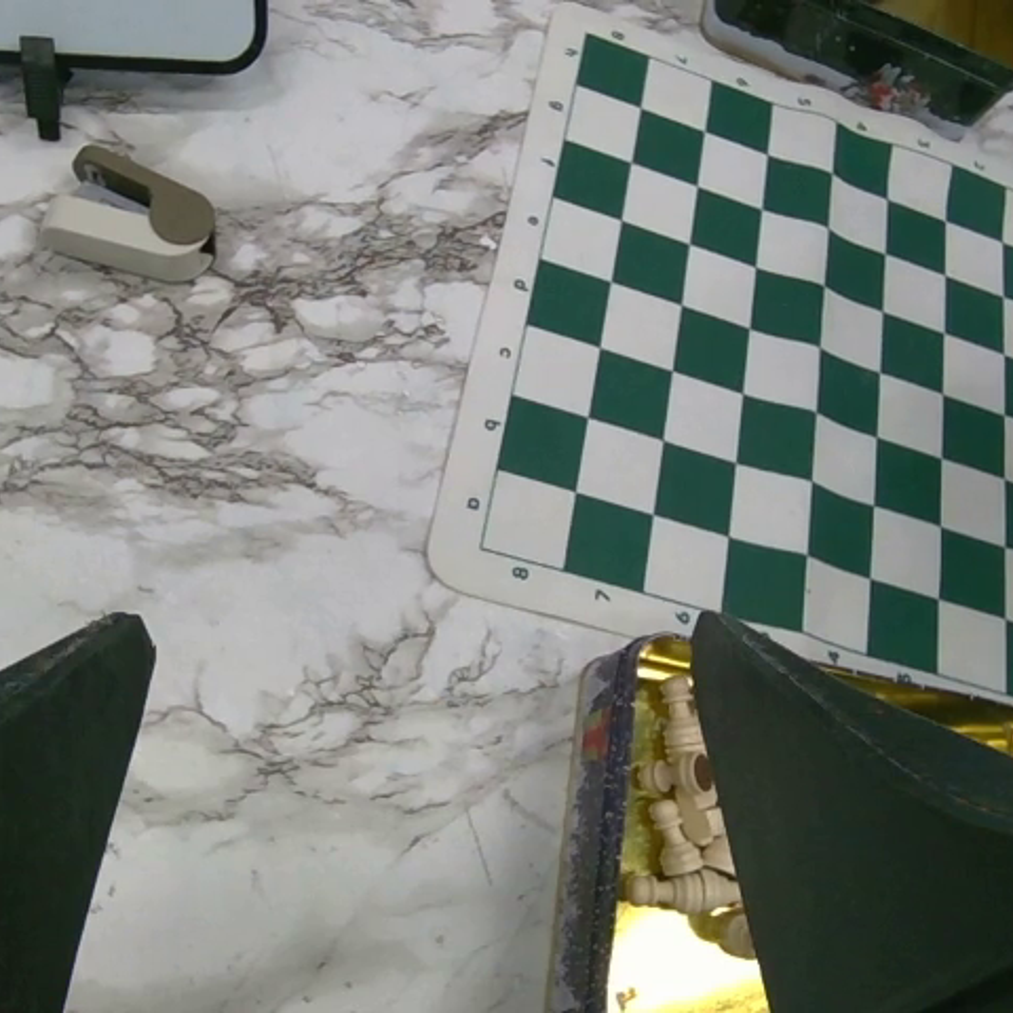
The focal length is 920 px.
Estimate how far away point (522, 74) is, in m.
0.466
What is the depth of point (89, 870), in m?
0.122
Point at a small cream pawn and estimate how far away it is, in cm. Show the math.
Position in the image: (680, 859)
Edges: (667, 801), (684, 875)
Apparent span = sqrt((684 - 667)^2 + (875 - 801)^2) = 76 px
Real span: about 2.7 cm
Depth = focal length * real span / apparent span = 920 * 2.7 / 76 = 32.7 cm
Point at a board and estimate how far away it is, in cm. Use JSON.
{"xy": [779, 349], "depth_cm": 44.9}
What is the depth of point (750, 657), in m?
0.121
